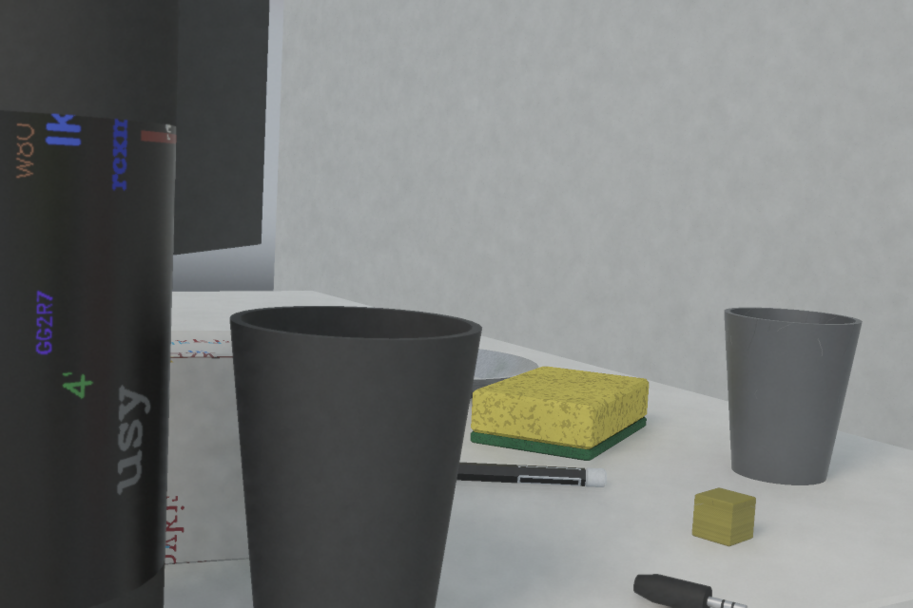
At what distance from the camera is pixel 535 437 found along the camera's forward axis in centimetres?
61.8

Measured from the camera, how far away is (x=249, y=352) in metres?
0.319

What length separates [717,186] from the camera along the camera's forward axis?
3406mm

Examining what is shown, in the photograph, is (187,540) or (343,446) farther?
(187,540)

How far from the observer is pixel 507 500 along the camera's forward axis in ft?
1.724

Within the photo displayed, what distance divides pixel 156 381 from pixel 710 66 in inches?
130.61

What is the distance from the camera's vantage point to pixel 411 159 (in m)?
4.667

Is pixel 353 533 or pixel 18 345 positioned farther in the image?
pixel 353 533

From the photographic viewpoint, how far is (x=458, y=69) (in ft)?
14.431

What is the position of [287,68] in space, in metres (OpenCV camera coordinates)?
(-0.805, -1.123, 5.468)

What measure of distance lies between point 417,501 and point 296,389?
48 millimetres

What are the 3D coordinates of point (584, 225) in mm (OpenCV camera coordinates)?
(431, -265, 3865)

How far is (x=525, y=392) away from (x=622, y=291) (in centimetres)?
314.0

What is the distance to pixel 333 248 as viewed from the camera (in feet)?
16.971

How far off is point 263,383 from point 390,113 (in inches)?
178.85

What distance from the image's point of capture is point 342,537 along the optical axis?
1.043 feet

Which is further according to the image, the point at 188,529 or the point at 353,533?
the point at 188,529
